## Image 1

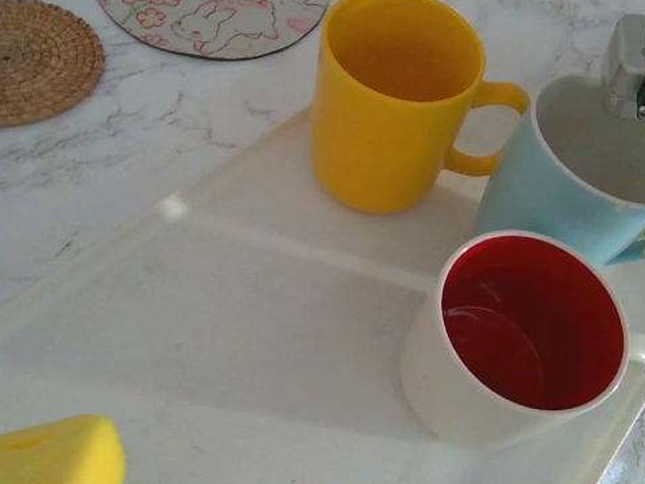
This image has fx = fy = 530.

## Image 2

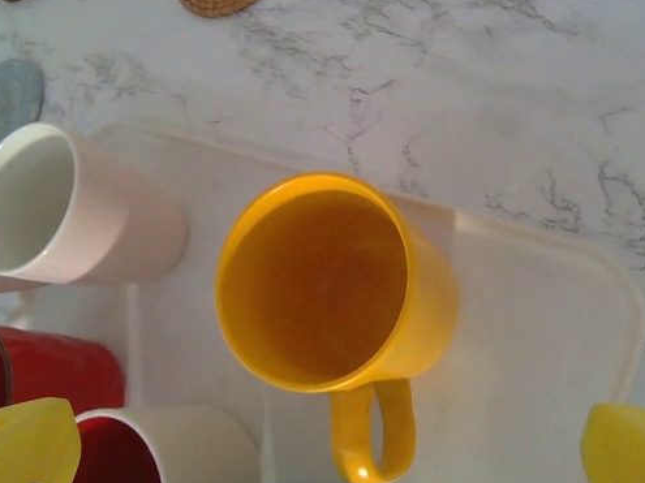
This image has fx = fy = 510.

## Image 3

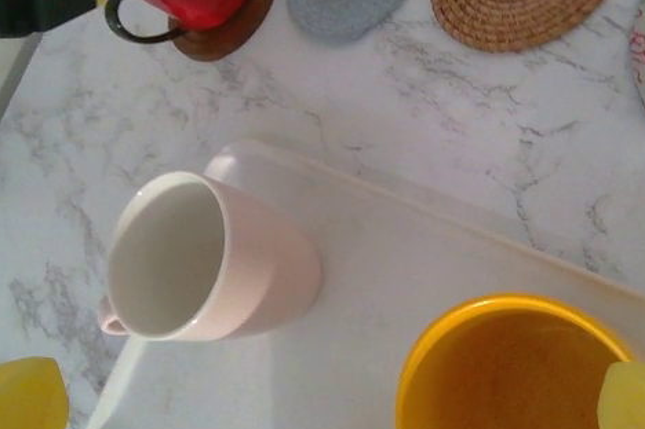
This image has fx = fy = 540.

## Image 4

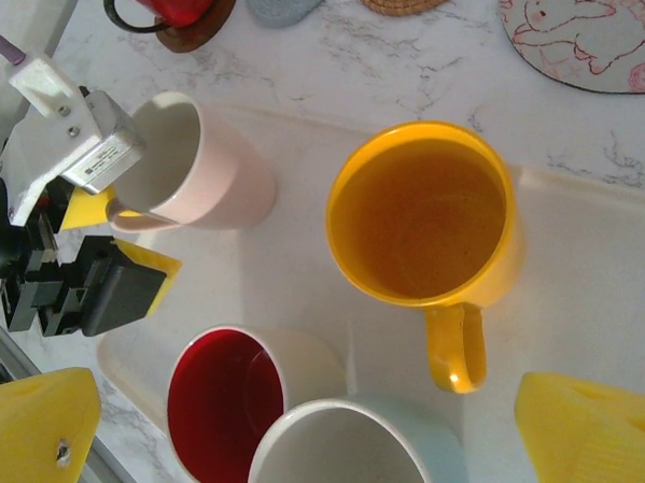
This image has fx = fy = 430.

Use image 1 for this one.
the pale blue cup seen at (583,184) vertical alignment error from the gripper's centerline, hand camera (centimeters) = 0.1 up
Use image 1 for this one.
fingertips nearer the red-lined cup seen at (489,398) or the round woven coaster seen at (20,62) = red-lined cup
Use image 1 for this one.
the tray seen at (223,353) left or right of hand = left
